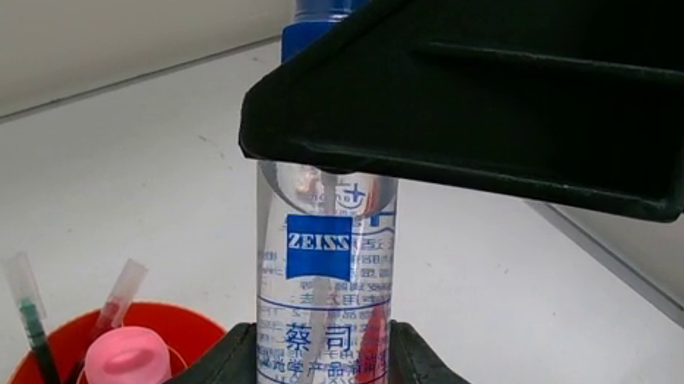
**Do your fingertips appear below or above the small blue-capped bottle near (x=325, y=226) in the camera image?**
Below.

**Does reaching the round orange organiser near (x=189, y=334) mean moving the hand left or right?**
Left.

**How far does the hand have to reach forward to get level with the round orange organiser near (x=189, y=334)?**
13.2 centimeters.

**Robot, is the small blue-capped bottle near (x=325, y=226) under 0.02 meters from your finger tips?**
Nope.

